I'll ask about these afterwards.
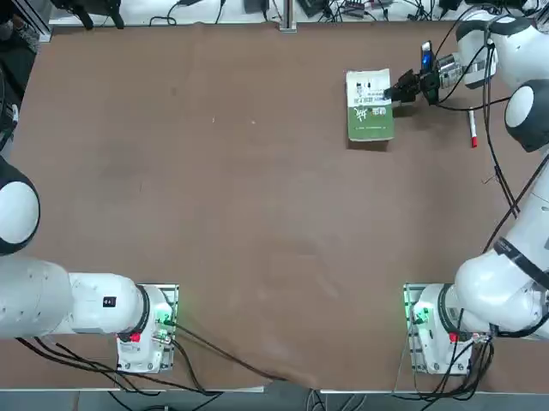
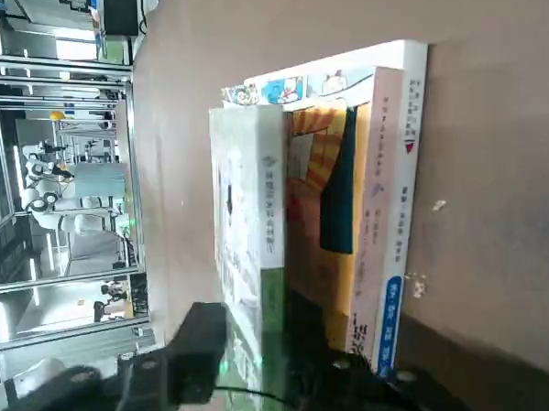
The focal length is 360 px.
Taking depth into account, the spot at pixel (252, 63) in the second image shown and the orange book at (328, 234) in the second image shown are 198 millimetres apart.
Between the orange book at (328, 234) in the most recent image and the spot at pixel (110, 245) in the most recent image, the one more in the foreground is the orange book at (328, 234) in the most recent image.
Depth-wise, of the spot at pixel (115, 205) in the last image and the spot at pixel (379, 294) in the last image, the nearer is the spot at pixel (379, 294) in the last image.
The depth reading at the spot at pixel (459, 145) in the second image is 130 millimetres.
